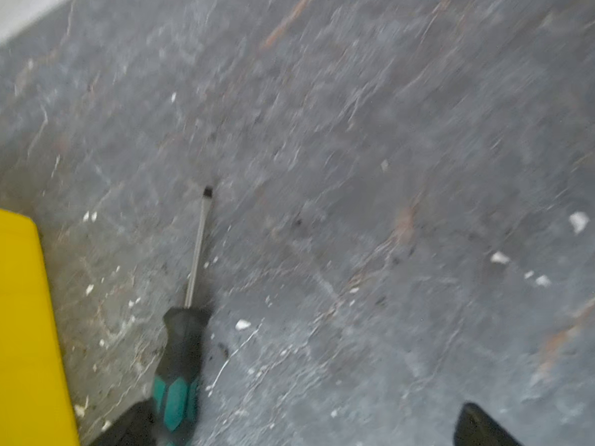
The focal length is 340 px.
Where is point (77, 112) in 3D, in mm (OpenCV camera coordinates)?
(-190, -90, 303)

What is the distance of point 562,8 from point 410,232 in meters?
0.176

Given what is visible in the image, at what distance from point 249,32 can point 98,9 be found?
0.542ft

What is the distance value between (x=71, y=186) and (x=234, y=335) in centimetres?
18.3

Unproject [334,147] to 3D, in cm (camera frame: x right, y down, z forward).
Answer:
(2.6, -4.9, 23.4)

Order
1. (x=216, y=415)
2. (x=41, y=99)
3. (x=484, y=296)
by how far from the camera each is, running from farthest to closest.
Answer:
(x=41, y=99) > (x=216, y=415) > (x=484, y=296)

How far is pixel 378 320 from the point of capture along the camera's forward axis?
20.0 centimetres

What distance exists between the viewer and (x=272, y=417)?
0.203m

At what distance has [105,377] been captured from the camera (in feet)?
0.776

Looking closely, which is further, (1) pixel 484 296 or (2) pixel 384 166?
(2) pixel 384 166

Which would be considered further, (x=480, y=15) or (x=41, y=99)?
(x=41, y=99)

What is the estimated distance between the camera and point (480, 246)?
0.195 meters

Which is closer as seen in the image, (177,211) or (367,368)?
(367,368)

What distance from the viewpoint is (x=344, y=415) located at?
0.193m

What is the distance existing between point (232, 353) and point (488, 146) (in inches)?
8.04

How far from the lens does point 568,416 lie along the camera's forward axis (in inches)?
6.54

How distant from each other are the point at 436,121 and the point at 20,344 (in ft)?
0.973

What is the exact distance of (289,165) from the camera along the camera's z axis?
24.0cm

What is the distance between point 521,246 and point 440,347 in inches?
2.86

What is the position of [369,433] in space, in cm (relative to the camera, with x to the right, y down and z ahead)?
(4.1, 11.1, 18.8)

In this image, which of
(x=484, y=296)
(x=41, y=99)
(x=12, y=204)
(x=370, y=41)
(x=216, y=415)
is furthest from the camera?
(x=41, y=99)

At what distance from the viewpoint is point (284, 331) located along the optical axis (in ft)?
0.699

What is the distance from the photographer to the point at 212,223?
244 millimetres
